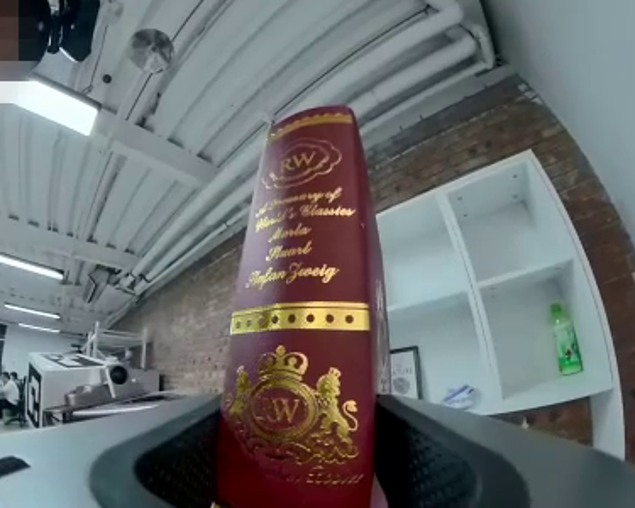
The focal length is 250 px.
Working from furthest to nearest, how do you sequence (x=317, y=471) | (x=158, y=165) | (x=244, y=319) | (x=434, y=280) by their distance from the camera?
(x=158, y=165), (x=434, y=280), (x=244, y=319), (x=317, y=471)

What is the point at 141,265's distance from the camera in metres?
2.31

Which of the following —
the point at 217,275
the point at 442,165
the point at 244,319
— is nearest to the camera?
the point at 244,319

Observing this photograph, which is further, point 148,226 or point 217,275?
point 148,226

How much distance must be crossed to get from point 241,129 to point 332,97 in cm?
82.0

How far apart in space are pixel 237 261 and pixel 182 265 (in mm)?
1054

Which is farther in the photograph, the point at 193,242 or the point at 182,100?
the point at 193,242

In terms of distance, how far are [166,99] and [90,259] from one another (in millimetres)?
2361

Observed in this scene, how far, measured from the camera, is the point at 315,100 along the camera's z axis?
1.08 meters

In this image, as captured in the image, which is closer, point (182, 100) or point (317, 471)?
point (317, 471)

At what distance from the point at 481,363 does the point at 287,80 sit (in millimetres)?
1673

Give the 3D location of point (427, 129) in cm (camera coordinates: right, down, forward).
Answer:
(56.6, -64.9, 121.4)

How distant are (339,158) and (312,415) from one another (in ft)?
0.28

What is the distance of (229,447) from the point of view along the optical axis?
60mm

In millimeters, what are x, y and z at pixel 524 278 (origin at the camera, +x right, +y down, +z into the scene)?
(548, 55, 573)

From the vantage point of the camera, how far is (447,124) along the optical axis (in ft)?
3.76

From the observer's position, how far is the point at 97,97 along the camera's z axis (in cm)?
112.6

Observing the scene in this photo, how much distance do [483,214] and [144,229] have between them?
9.840ft

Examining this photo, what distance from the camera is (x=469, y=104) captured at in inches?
43.06

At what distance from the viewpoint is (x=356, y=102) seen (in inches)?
44.07

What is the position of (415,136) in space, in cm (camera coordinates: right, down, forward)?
(51.1, -61.9, 124.6)

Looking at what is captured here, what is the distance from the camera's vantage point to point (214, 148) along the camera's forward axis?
1.74 meters

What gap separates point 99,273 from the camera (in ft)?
9.83
